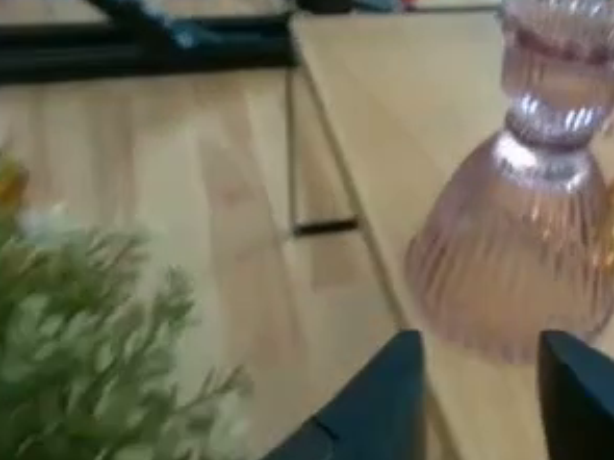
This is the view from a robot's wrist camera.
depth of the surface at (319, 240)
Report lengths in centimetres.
45.1

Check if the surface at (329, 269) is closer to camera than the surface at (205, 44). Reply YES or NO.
YES

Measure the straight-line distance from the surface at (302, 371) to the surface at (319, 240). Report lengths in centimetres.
10.6

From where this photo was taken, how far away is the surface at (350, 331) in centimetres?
39.0

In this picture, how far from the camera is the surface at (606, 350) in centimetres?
19.1

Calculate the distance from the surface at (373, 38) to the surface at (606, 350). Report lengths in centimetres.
21.5

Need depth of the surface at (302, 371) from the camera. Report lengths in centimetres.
37.1

